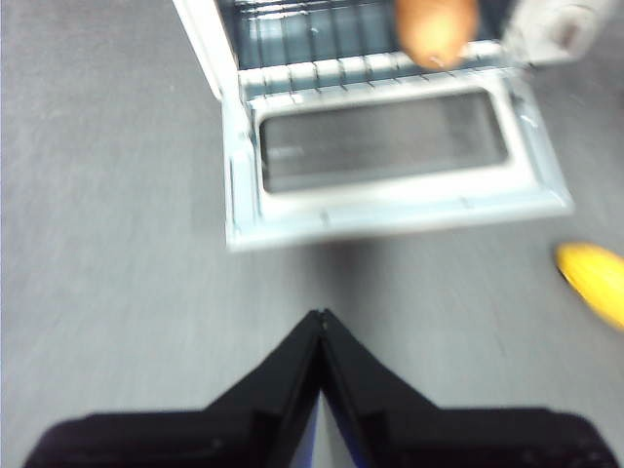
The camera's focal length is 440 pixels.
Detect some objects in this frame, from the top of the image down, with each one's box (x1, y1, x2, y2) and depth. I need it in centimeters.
- white toaster oven: [174, 0, 615, 249]; 46.8 cm
- yellow corn: [556, 243, 624, 331]; 36.9 cm

